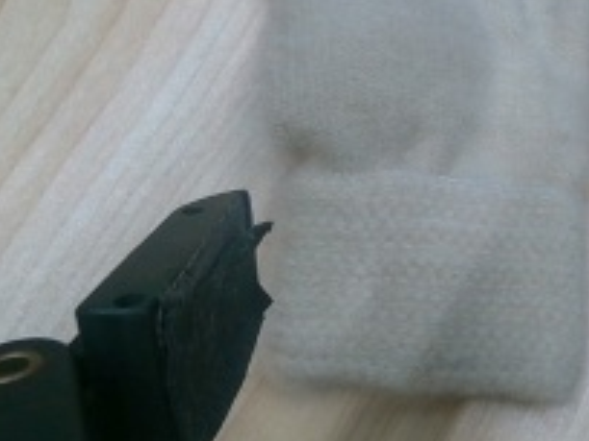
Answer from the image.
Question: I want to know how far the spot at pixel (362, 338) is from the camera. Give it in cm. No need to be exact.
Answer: about 14 centimeters

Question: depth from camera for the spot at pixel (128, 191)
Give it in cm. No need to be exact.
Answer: about 17 centimeters

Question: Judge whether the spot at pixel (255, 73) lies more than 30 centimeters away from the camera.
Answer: nope

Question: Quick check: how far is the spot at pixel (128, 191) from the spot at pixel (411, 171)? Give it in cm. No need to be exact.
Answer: about 7 centimeters

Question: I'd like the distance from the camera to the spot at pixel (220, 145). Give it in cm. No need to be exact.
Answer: about 17 centimeters

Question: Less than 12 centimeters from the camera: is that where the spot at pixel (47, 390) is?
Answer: yep

